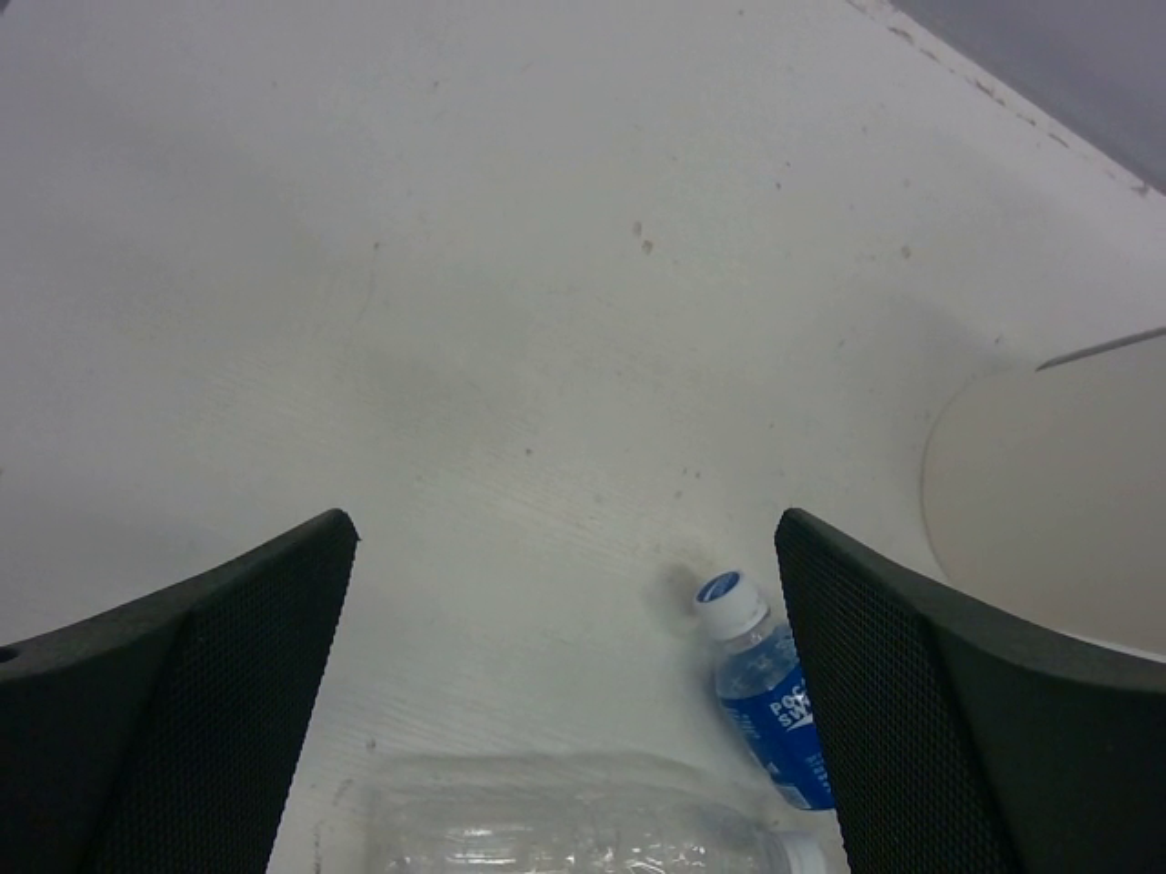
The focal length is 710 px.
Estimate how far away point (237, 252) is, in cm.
31.9
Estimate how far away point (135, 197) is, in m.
0.308
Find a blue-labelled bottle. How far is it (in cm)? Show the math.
Location: (775, 701)
Endpoints: (730, 572), (789, 803)
Size in the image = √((789 − 730)² + (803 − 572)²) = 238 px
Physical size ≈ 11.6 cm
Distance = focal length × physical size / size in the image = 710 × 11.6 / 238 = 34.6 cm
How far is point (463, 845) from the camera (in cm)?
32.4
